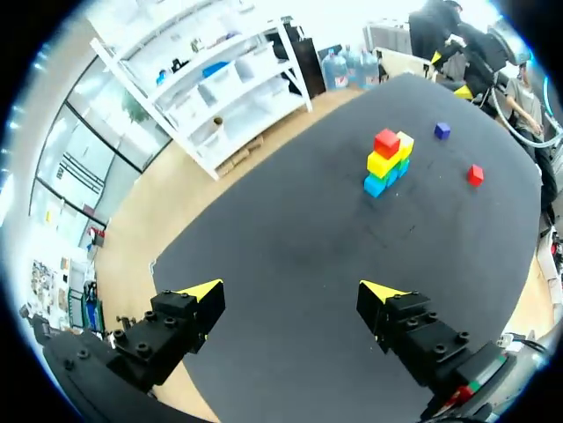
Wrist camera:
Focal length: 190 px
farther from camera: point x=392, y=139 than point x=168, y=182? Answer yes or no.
no
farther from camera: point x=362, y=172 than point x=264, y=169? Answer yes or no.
no
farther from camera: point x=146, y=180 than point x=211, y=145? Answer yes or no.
yes
